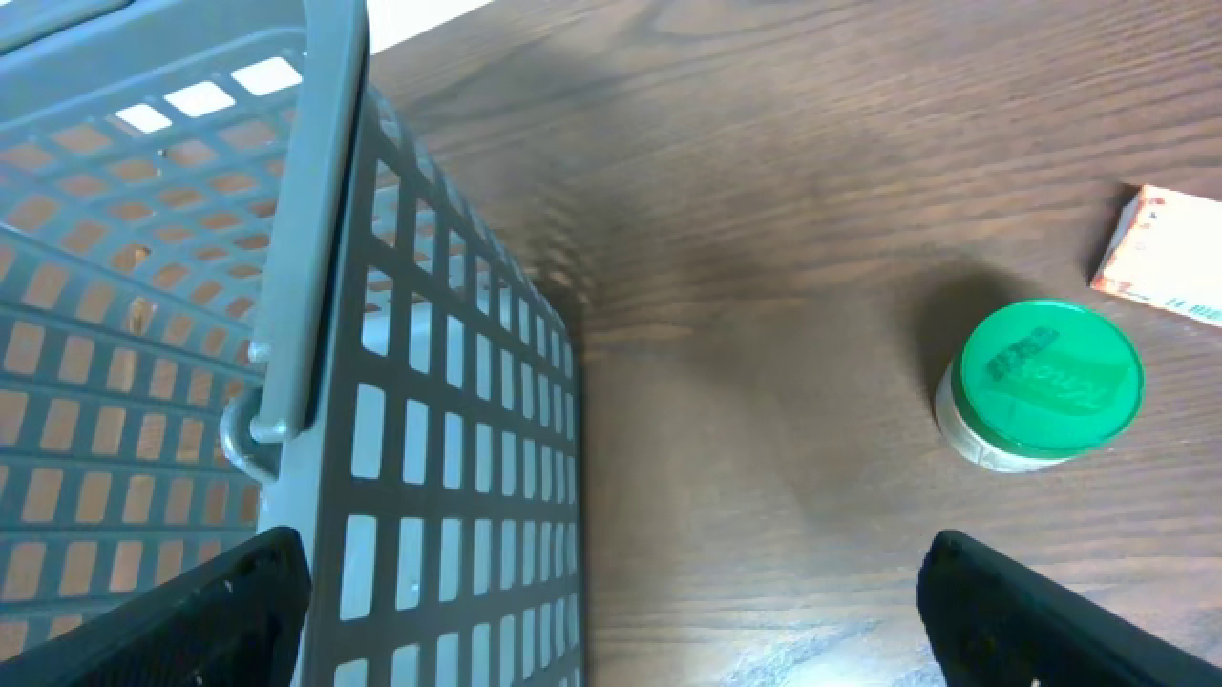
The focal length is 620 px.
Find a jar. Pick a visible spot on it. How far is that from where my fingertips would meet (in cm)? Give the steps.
Where the fingertips would meet: pixel (609, 564), depth ≈ 9.5 cm
Jar: pixel (1041, 382), depth ≈ 25.1 cm
Ahead = object depth − fingertip depth = 25.1 − 9.5 = 15.6 cm
Right of the fingertips ≈ 17.4 cm
Down from the fingertips ≈ -1.8 cm
Total distance = √(ahead² + right² + down²) = √(15.6² + 17.4² + (-1.8)²) = 23.4 cm
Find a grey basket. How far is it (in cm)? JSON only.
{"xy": [172, 344], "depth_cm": 37.6}
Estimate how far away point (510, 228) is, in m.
0.47
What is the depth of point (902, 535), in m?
0.33
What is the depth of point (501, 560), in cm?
24.1
